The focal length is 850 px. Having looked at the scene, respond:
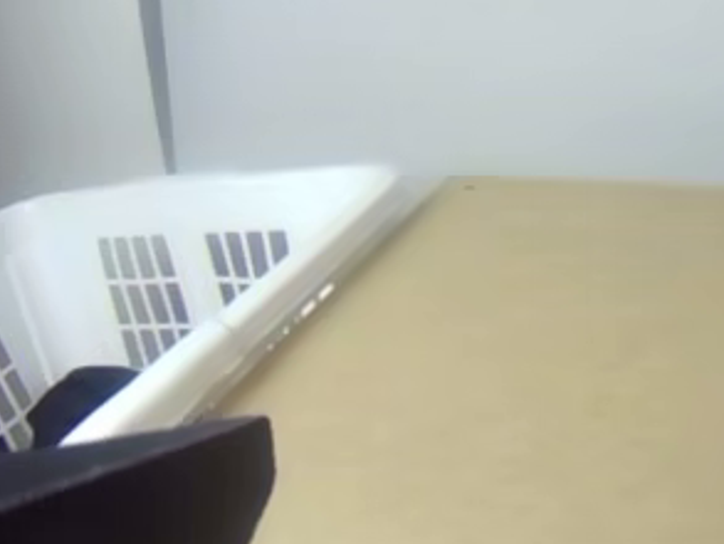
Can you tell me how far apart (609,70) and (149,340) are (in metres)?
0.433

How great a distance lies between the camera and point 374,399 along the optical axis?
0.343m

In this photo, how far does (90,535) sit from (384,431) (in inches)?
10.09

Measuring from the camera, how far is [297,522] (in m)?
0.281

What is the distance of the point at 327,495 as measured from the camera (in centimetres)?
29.3

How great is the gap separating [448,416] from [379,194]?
19.4 cm

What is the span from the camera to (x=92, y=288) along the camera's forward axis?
2.320 ft

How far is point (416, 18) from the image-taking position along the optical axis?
689 millimetres

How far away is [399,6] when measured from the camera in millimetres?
691

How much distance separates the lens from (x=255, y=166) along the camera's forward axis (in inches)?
32.62

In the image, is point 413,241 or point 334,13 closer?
point 413,241

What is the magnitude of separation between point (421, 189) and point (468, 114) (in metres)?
0.180

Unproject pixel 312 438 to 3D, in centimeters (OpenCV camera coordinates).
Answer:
(-2.0, 6.4, 32.4)

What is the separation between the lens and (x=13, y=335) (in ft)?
2.284

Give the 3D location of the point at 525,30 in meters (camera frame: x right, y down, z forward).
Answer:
(0.127, -0.192, 0.652)

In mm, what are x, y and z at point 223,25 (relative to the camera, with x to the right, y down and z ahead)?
(-136, -229, 781)

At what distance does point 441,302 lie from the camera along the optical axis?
40.9cm

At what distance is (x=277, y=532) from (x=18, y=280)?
505mm

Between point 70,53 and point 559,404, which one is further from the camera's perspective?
point 70,53

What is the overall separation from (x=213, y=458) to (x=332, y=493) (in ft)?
0.673

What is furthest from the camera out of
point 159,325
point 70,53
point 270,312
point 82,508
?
point 70,53

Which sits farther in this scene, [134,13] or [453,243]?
[134,13]

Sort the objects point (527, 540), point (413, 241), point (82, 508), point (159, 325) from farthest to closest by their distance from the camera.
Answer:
point (159, 325) → point (413, 241) → point (527, 540) → point (82, 508)
